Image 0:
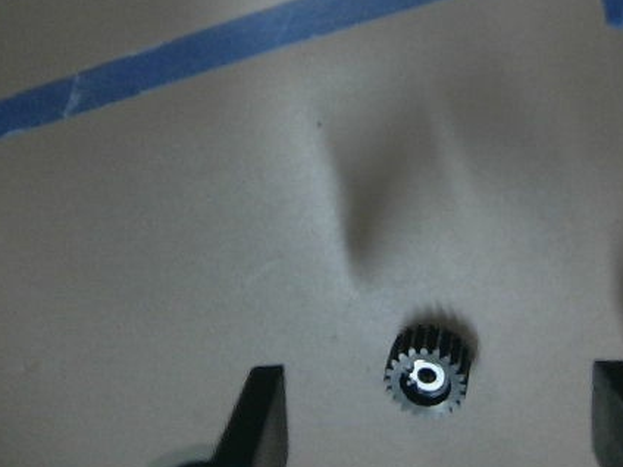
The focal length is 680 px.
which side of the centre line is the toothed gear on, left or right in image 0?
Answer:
right
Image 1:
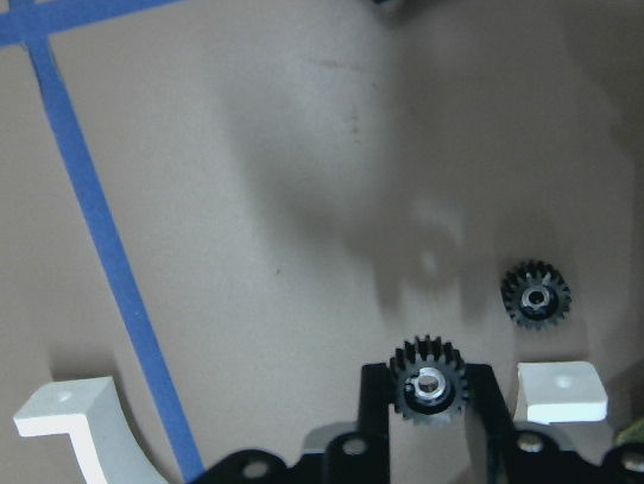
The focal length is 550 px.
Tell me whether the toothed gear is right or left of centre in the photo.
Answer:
right
